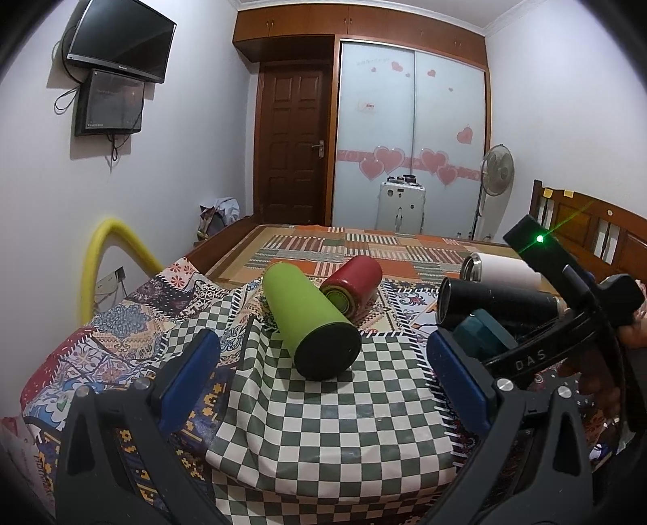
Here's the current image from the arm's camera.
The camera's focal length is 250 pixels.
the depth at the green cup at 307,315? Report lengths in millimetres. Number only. 217
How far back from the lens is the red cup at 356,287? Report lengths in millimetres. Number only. 299
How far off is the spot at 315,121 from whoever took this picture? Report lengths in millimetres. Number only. 2484
